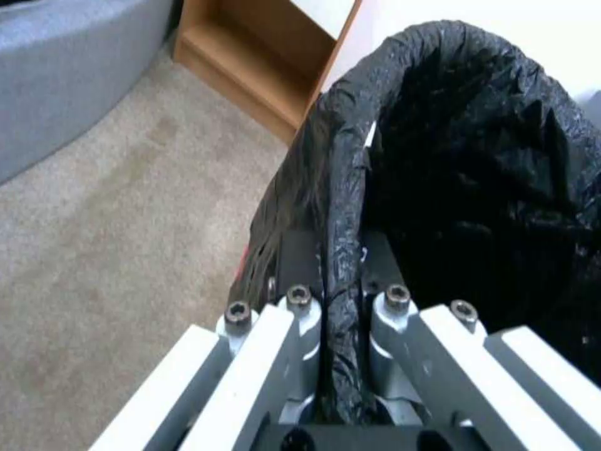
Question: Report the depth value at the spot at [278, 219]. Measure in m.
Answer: Approximately 0.143 meters.

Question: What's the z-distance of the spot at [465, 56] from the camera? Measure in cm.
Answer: Approximately 15.7 centimeters.

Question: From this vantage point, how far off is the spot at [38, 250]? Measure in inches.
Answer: Approximately 17.7 inches.

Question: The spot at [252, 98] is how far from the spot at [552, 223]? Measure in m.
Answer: Approximately 0.792 meters.

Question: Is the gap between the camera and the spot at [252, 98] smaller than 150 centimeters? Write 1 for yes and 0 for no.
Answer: 1

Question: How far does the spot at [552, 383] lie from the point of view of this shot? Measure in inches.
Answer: Approximately 2.5 inches.

